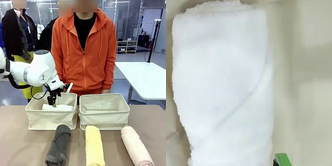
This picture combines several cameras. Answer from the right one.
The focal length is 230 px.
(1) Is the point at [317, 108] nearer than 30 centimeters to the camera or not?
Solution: yes
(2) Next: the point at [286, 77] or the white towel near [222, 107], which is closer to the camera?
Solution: the white towel near [222, 107]
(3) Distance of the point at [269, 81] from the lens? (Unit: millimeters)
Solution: 177 millimeters
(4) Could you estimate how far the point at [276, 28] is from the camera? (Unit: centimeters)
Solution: 22 centimeters
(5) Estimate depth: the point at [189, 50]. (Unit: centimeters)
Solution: 16 centimeters
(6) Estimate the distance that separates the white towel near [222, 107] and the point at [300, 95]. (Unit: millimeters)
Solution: 104 millimeters
